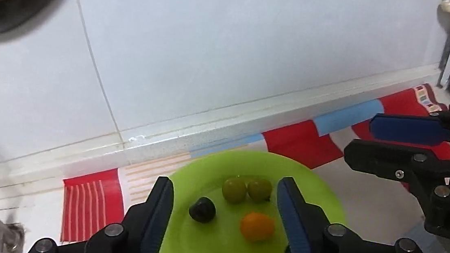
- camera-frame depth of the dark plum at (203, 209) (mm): 248
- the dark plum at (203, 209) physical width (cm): 3
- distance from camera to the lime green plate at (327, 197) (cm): 26
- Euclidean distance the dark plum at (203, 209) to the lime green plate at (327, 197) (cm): 14
